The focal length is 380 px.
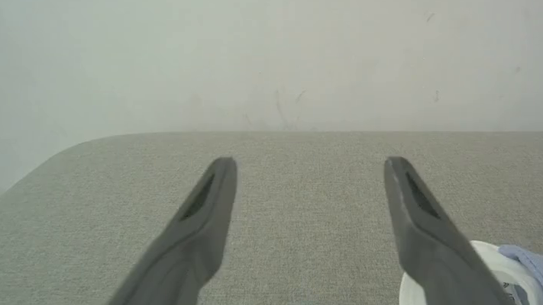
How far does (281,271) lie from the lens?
0.278 m

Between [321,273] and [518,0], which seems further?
[518,0]

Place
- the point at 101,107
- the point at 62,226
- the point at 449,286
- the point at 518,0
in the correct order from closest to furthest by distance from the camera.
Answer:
the point at 449,286 < the point at 62,226 < the point at 518,0 < the point at 101,107

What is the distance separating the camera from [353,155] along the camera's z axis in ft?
1.336

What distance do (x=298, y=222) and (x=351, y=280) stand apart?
73 millimetres

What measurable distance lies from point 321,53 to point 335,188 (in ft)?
0.980

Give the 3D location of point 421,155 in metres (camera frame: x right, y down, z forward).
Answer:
(0.159, 0.005, 0.386)

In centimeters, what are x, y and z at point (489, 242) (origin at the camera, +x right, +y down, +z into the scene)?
(15.9, 6.8, 26.4)

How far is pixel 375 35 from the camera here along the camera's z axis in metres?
0.552

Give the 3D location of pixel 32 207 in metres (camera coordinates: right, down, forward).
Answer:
(-0.232, 0.053, 0.402)

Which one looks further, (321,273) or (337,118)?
(337,118)

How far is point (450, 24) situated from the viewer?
526 millimetres

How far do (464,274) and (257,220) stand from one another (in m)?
0.271

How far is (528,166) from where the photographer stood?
346 millimetres

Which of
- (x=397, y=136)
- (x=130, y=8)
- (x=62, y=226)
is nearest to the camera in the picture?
(x=62, y=226)

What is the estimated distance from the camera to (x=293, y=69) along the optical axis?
60.7cm

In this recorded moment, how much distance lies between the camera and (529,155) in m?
0.361

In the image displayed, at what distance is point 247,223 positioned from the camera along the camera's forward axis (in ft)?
1.072

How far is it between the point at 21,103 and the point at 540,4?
0.874m

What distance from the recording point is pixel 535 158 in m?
0.354

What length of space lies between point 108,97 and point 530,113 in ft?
2.391

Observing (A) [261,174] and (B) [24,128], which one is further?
(B) [24,128]

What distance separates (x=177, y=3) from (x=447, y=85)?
445 mm
